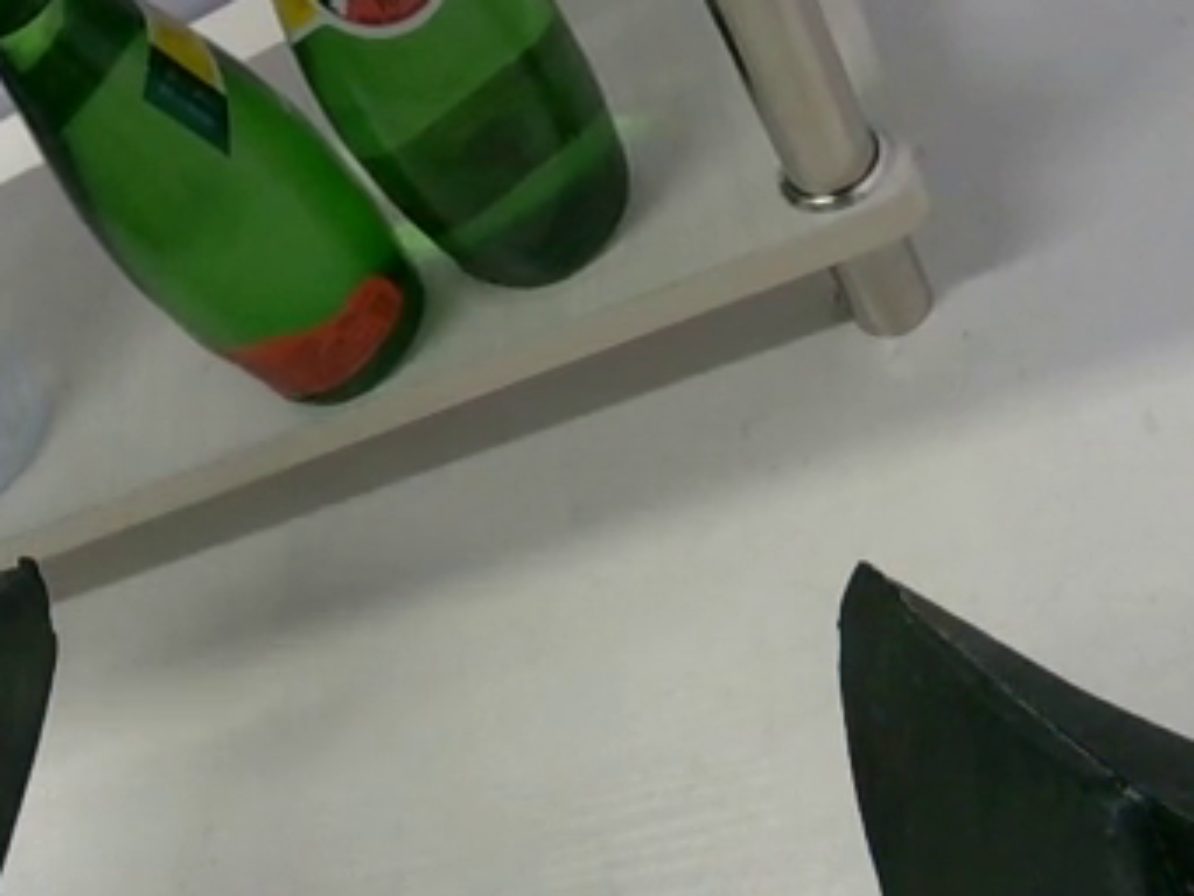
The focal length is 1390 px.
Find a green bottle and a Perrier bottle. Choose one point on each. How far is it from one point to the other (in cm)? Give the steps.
Green bottle: pixel (222, 201), depth ≈ 35.5 cm
Perrier bottle: pixel (446, 71), depth ≈ 33.7 cm
Difference across the image ≈ 6.5 cm
Depth difference = 35.5 − 33.7 = 1.8 cm
Straight-line distance = √(difference across the image² + depth difference²) = √(6.5² + 1.8²) = 6.7 cm
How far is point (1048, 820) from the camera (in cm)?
9.2
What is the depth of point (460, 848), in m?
0.394
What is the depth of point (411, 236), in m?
0.429
